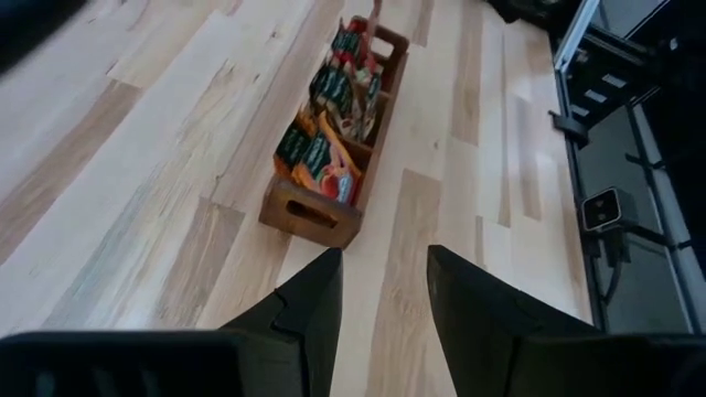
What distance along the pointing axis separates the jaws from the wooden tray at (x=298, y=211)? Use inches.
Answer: Something like 6.7 inches.
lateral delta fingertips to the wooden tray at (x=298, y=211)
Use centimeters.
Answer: Roughly 5.7 centimeters left.
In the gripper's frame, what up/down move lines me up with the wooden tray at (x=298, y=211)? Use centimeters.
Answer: Move the gripper 5.0 centimeters down.
